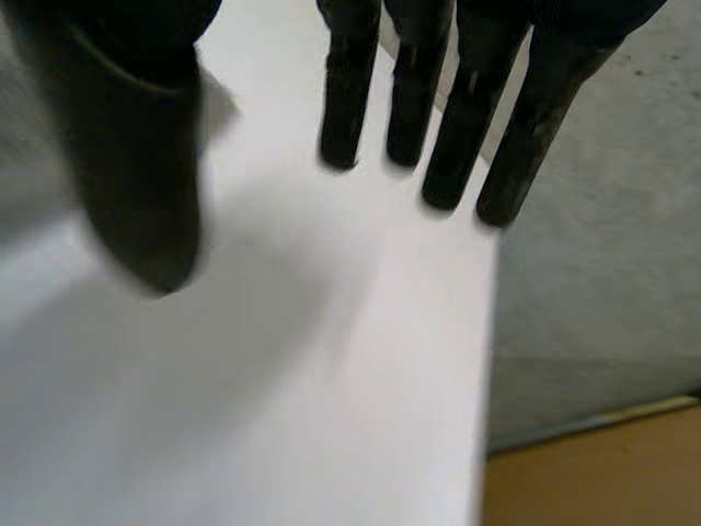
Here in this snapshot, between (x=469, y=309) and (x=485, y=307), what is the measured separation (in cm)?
2.9

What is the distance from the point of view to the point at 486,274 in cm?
45.4

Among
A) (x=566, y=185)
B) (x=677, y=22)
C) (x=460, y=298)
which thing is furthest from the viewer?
(x=566, y=185)

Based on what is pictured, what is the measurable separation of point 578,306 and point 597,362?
0.136 m

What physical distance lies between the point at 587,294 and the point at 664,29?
39.3cm

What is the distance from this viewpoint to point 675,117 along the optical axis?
542 mm

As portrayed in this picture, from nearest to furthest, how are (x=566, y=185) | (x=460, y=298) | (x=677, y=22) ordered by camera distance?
(x=460, y=298) < (x=677, y=22) < (x=566, y=185)

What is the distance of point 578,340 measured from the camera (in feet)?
2.527

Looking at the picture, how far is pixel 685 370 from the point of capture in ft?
2.409

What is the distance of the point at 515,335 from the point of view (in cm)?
81.5

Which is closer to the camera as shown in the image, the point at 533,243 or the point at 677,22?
the point at 677,22

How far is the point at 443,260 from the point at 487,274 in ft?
0.253

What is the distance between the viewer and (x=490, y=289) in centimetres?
44.5

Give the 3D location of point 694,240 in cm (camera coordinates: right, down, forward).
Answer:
(50.1, -2.7, 61.4)

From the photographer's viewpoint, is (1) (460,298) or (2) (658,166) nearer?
(1) (460,298)

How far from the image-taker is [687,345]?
2.320ft

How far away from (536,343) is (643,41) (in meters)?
0.513

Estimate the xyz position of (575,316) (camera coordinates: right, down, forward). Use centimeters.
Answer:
(39.8, 9.9, 74.5)

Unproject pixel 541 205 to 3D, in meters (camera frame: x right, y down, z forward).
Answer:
(0.298, -0.083, 0.658)

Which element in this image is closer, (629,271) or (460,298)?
(460,298)

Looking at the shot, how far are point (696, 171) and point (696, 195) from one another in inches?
1.41

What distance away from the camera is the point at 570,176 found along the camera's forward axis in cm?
62.3

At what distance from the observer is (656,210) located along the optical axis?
0.609 meters
